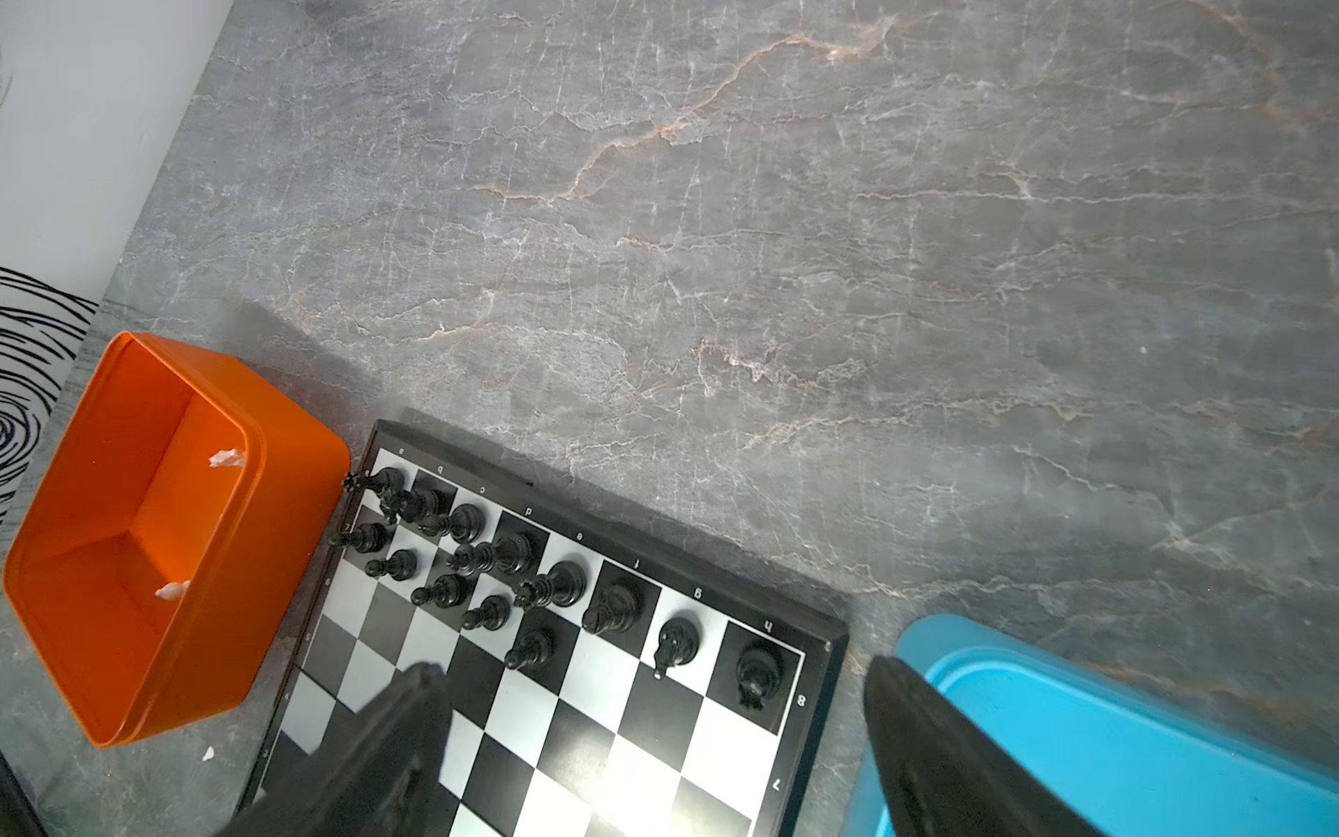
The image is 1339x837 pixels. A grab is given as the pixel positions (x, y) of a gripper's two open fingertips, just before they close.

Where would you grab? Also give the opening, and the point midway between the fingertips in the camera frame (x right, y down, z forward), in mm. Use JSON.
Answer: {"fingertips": [[520, 610], [550, 686]], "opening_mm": 35, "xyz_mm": [-56, 103, 222]}

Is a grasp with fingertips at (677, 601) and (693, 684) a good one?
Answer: Yes

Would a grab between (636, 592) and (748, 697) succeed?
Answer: No

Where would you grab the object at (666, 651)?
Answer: [[653, 608], [706, 685]]

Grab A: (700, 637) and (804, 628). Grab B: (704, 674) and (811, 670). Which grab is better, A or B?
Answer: B

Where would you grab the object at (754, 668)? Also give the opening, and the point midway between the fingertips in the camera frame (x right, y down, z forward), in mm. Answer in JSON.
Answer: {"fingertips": [[734, 709], [786, 640]], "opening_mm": 34, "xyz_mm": [43, 97, 187]}

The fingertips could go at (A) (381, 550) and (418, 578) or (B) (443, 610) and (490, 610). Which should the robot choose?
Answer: A

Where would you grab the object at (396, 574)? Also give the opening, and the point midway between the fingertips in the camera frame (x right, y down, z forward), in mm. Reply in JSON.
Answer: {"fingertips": [[379, 545], [421, 583]], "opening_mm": 36, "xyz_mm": [-138, 76, 256]}

